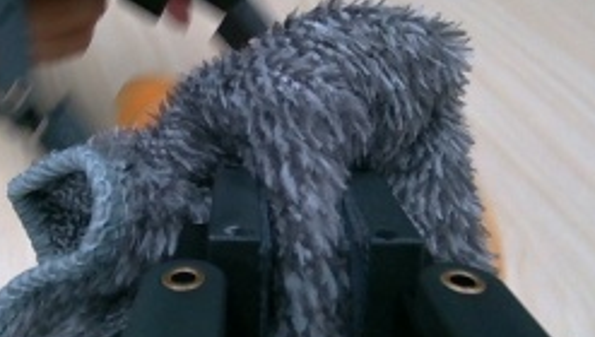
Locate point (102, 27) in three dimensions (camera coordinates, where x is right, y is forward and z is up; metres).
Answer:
(-0.124, 0.319, 0.090)

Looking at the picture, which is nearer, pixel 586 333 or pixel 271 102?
pixel 271 102

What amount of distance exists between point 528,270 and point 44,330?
21.2 centimetres

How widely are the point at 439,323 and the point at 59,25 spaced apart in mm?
187

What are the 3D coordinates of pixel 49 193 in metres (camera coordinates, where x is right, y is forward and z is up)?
(-0.054, 0.110, -0.006)

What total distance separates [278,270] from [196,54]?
0.837ft

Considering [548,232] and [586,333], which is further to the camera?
[548,232]

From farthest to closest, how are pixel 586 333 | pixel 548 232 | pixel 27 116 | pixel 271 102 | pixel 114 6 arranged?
pixel 114 6, pixel 548 232, pixel 586 333, pixel 27 116, pixel 271 102

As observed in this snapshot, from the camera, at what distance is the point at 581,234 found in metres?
0.26

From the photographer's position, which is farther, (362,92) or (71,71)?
(71,71)

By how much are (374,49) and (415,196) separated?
1.09 inches

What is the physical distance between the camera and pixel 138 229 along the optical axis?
8.6 cm

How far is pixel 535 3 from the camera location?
411mm

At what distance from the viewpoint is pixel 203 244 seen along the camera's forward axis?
80 millimetres

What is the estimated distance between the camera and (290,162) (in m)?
0.09

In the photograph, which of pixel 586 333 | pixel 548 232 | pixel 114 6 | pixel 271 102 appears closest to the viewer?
pixel 271 102

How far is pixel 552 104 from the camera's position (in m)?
0.33

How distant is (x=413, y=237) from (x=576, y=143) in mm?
269

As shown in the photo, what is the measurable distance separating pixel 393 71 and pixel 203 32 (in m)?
0.26

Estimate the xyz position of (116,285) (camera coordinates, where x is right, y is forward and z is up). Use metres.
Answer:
(-0.031, 0.088, -0.020)

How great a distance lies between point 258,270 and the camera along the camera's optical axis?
0.239ft

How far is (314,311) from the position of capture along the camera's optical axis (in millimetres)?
80

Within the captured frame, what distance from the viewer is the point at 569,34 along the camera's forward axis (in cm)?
38.5
